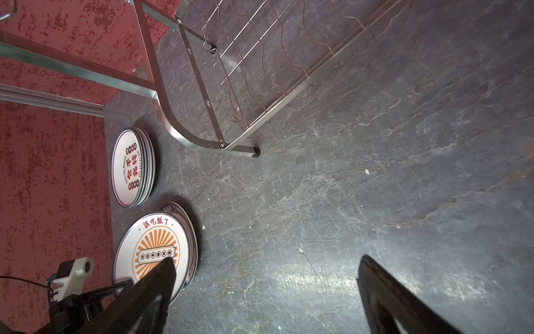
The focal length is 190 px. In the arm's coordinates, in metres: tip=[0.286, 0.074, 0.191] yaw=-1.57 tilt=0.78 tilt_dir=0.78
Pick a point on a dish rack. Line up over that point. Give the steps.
Dish rack: at (267, 16)
Going straight down, the gripper lands at: (344, 212)
Offset right in the picture ≈ -0.112 m
Offset up in the picture ≈ 0.293 m
Picture right, in the arm's axes = (cos(yaw), sin(yaw)) = (cos(-1.57), sin(-1.57)) = (0.001, -1.000)
Picture up, in the arm's axes = (-sin(yaw), cos(yaw)) = (1.000, 0.001)
Move = offset right × picture right + offset up × picture up = -0.112 × (0.001, -1.000) + 0.293 × (1.000, 0.001) = (0.293, 0.112) m
New position = tip + move = (0.286, 0.074) + (0.293, 0.112) = (0.579, 0.186) m
Distance to move = √(0.293² + 0.112²) = 0.314 m
Lined up before the move (within 0.02 m)? 0.314 ≥ 0.02, so no
